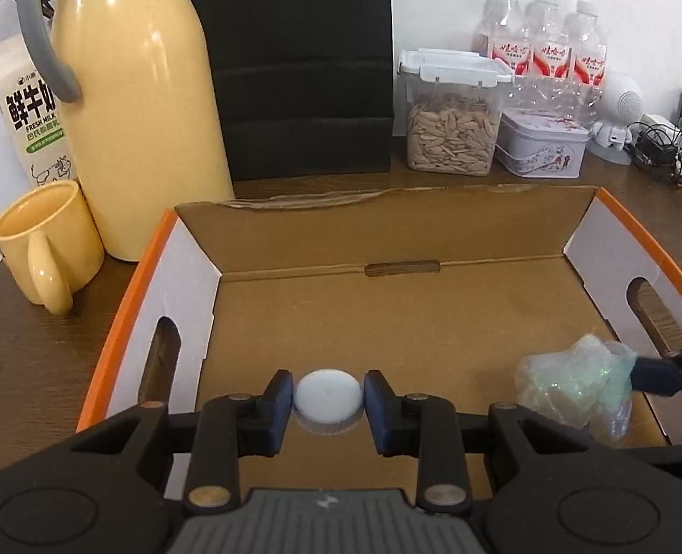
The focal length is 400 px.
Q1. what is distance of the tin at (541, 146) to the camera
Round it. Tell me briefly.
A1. Looks like 40 cm.

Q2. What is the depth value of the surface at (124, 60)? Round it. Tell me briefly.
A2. That's 22 cm.

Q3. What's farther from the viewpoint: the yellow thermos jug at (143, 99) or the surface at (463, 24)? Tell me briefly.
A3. The surface at (463, 24) is farther.

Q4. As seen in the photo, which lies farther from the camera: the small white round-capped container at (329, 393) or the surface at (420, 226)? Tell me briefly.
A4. The surface at (420, 226), I'd say.

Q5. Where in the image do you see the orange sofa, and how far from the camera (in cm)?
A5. I don't see the orange sofa anywhere in the frame.

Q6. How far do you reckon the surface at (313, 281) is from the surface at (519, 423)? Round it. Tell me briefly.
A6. Around 22 cm.

